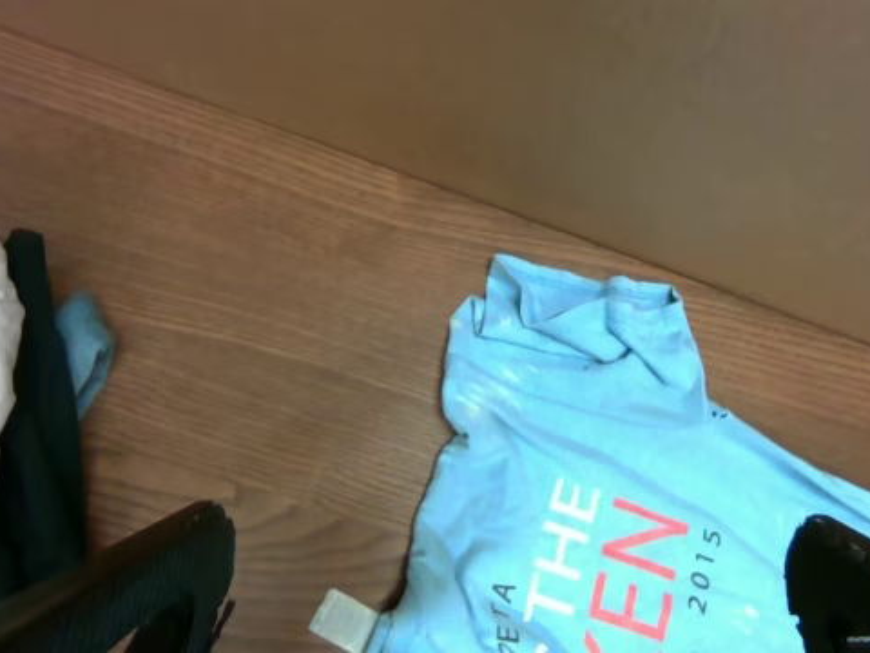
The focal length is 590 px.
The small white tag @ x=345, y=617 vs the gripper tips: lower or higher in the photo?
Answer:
Lower.
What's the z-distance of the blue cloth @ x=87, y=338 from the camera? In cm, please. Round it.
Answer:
33 centimeters.
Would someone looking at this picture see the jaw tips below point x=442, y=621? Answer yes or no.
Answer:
No.
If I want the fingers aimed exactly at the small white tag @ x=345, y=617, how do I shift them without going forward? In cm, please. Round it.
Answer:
Left 11 centimeters; down 25 centimeters.
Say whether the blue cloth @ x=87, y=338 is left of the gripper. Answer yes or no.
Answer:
Yes.
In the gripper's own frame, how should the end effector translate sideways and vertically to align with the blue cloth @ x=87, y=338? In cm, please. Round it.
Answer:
Left 25 centimeters; down 8 centimeters.
